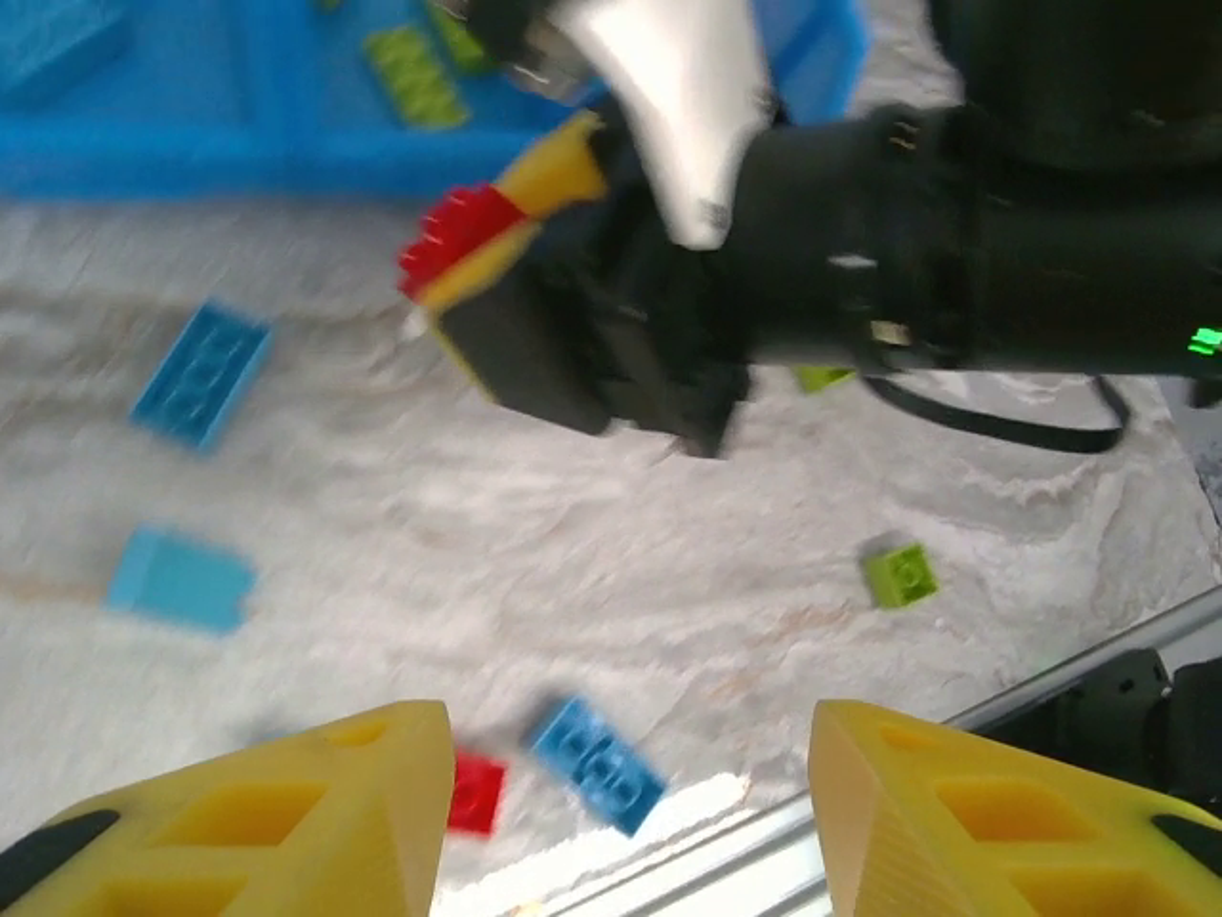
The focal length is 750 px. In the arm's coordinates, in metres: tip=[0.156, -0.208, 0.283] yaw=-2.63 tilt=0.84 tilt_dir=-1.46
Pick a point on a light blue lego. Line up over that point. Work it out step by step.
Light blue lego: pixel (188, 402)
Going straight down, the gripper lands at: (386, 709)
Error right in the image: about -0.096 m
Error up in the image: about 0.125 m
Image right, in the arm's axes = (cos(yaw), sin(yaw)) = (cos(-2.63), sin(-2.63)) = (-0.872, -0.490)
Image up, in the arm's axes = (-sin(yaw), cos(yaw)) = (0.490, -0.872)
Move = error right * image right + error up * image up = -0.096 * (-0.872, -0.490) + 0.125 * (0.490, -0.872) = (0.145, -0.062) m
Goal = tip + move = (0.156, -0.208) + (0.145, -0.062) = (0.301, -0.270) m
Distance to move = sqrt(0.145^2 + (-0.062)^2) = 0.158 m
Lined up before the move (within 0.02 m)? 0.158 >= 0.02, so no
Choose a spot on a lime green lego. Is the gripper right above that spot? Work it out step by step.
Lime green lego: pixel (426, 100)
Going straight down, the gripper lands at: (386, 709)
Error right in the image: about -0.010 m (measured in the arm's xy plane; from this camera angle, the point appears right of the landing spot)
Error up in the image: about 0.317 m
Image right, in the arm's axes = (cos(yaw), sin(yaw)) = (cos(-2.63), sin(-2.63)) = (-0.872, -0.490)
Image up, in the arm's axes = (-sin(yaw), cos(yaw)) = (0.490, -0.872)
Move = error right * image right + error up * image up = -0.010 * (-0.872, -0.490) + 0.317 * (0.490, -0.872) = (0.164, -0.272) m
Goal = tip + move = (0.156, -0.208) + (0.164, -0.272) = (0.320, -0.480) m
Distance to move = sqrt(0.164^2 + (-0.272)^2) = 0.318 m
Lined up (within 0.02 m)? 0.318 >= 0.02, so no
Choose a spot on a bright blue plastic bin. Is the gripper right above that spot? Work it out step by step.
Bright blue plastic bin: pixel (231, 96)
Going straight down, the gripper lands at: (386, 709)
Error right in the image: about -0.104 m
Error up in the image: about 0.296 m
Image right, in the arm's axes = (cos(yaw), sin(yaw)) = (cos(-2.63), sin(-2.63)) = (-0.872, -0.490)
Image up, in the arm's axes = (-sin(yaw), cos(yaw)) = (0.490, -0.872)
Move = error right * image right + error up * image up = -0.104 * (-0.872, -0.490) + 0.296 * (0.490, -0.872) = (0.236, -0.207) m
Goal = tip + move = (0.156, -0.208) + (0.236, -0.207) = (0.392, -0.415) m
Distance to move = sqrt(0.236^2 + (-0.207)^2) = 0.314 m
Lined up (within 0.02 m)? 0.314 >= 0.02, so no
